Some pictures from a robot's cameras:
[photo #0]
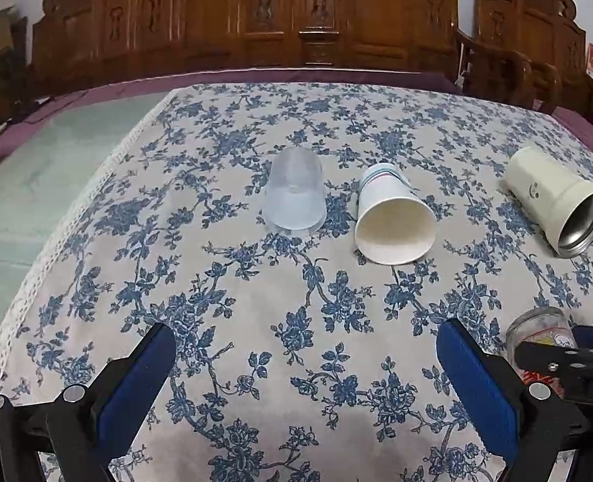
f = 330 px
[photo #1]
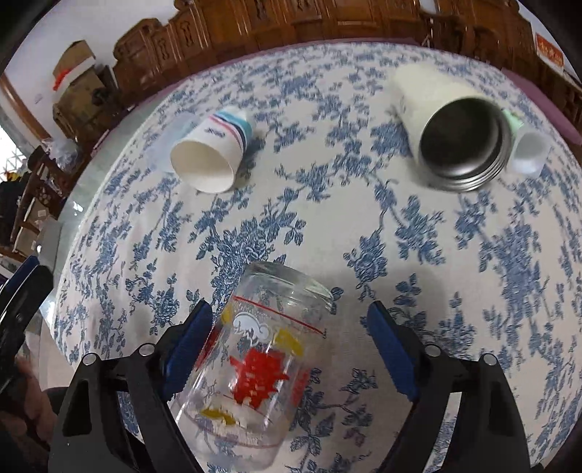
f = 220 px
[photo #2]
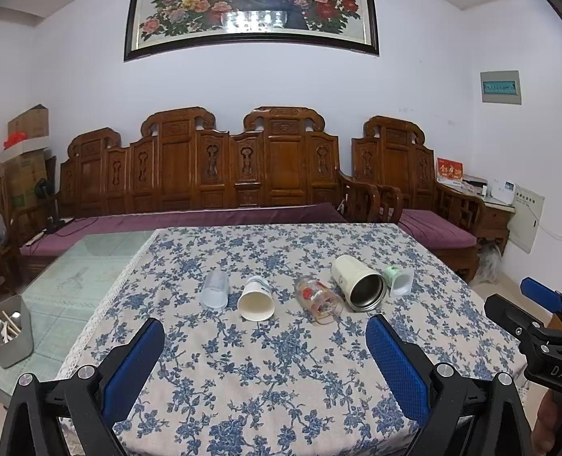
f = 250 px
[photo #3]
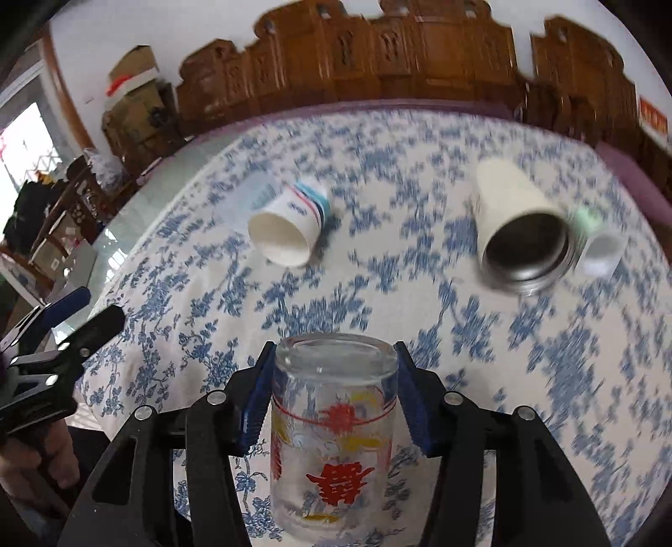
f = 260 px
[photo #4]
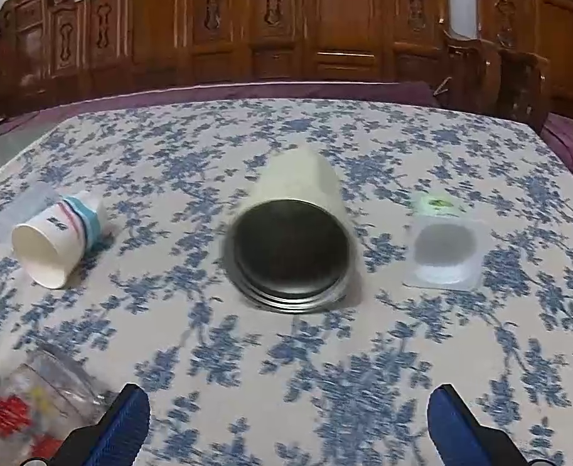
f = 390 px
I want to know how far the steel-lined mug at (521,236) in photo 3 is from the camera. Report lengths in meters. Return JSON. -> {"result_m": 0.187}
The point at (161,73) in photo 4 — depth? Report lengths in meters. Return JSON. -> {"result_m": 1.344}
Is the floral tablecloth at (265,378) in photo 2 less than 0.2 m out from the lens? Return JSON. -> {"result": false}
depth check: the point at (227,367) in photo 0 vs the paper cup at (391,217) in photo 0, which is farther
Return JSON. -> {"result": "paper cup at (391,217) in photo 0"}
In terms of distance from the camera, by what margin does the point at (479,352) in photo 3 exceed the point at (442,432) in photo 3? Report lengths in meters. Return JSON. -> {"result_m": 0.111}
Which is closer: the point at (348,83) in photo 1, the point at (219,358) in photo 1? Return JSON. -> {"result": "point at (219,358) in photo 1"}
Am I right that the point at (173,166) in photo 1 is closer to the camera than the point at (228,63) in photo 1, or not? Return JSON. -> {"result": true}
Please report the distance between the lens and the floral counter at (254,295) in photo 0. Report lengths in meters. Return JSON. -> {"result_m": 0.258}
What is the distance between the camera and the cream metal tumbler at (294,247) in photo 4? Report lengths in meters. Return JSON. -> {"result_m": 0.286}
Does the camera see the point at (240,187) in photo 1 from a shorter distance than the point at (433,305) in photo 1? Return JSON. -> {"result": false}
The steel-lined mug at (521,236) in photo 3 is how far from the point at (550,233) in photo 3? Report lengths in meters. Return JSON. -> {"result_m": 0.031}
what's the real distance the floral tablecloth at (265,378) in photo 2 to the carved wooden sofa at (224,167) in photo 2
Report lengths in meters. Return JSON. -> {"result_m": 1.372}
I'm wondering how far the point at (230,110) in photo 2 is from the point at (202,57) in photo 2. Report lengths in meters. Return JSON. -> {"result_m": 0.450}
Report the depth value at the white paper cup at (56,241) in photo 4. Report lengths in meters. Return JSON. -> {"result_m": 0.288}
